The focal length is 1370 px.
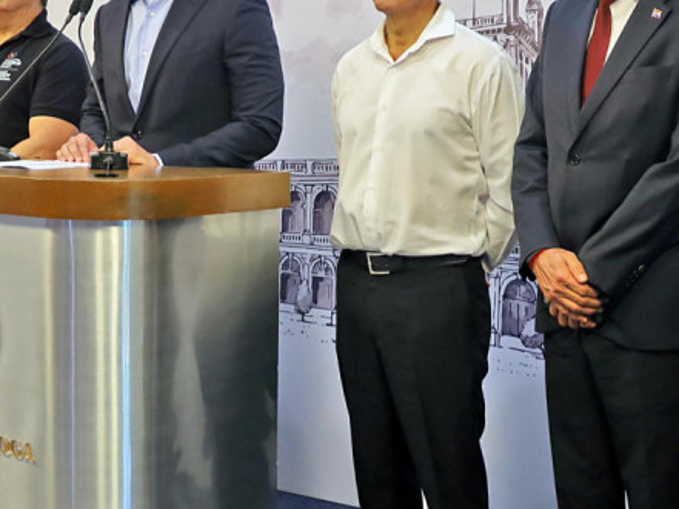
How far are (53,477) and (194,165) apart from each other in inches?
33.4

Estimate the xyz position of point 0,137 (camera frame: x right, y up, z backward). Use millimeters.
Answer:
(-882, 303, -3627)

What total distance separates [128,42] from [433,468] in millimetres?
1301

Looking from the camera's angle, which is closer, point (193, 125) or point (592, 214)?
point (592, 214)

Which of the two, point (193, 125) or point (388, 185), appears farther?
point (193, 125)

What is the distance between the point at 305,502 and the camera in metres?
4.35

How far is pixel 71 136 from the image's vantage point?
3.50m

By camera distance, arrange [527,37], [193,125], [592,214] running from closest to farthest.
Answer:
[592,214] < [193,125] < [527,37]

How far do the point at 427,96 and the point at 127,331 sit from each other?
2.50ft

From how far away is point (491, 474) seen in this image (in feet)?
13.0

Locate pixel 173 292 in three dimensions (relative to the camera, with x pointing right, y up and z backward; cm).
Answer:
(-31, -7, -256)

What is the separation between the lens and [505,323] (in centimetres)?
393

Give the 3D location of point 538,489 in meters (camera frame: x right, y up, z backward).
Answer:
(0.56, -0.67, -3.85)

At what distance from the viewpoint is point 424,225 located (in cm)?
273

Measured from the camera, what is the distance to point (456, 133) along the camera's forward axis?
2744 millimetres

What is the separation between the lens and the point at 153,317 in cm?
252

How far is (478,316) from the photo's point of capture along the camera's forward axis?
2788mm

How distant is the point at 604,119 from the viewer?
8.01 feet

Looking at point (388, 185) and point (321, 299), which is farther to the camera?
point (321, 299)

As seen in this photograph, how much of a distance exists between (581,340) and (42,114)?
1.72 m

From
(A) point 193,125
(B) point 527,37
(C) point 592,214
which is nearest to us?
(C) point 592,214

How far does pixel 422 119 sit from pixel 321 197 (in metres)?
1.62

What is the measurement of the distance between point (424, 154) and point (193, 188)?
1.57 feet
